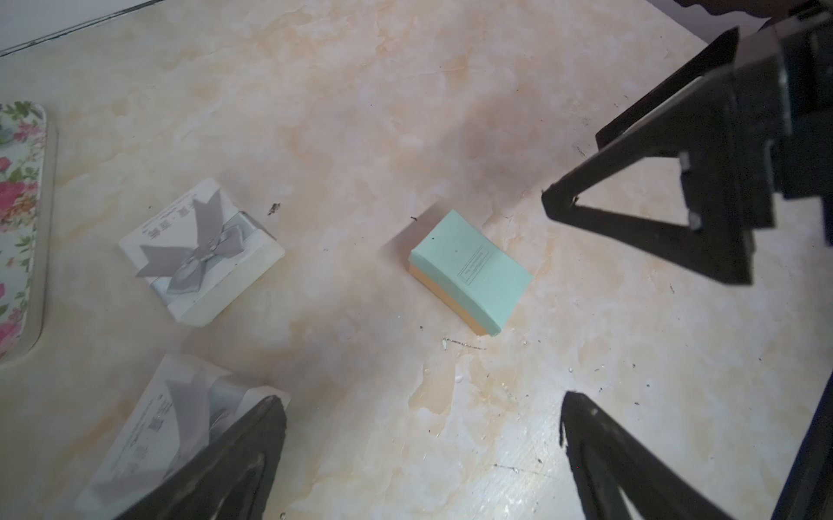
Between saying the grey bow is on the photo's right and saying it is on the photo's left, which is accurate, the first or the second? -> the second
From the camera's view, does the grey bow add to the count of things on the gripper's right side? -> no
